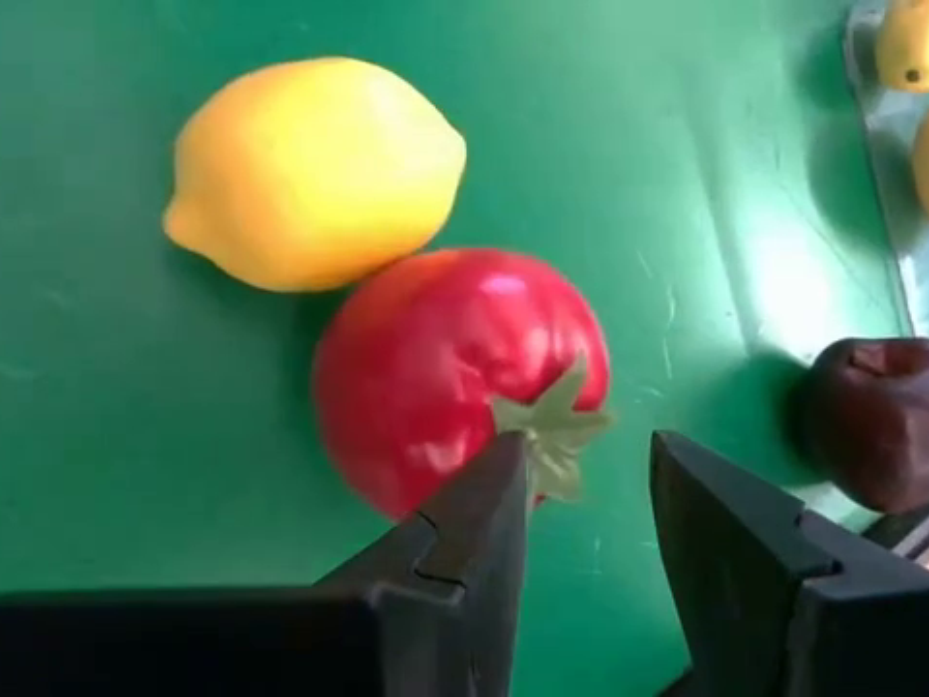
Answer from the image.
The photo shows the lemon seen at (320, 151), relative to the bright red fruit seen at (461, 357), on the left.
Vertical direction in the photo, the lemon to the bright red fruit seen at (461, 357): down.
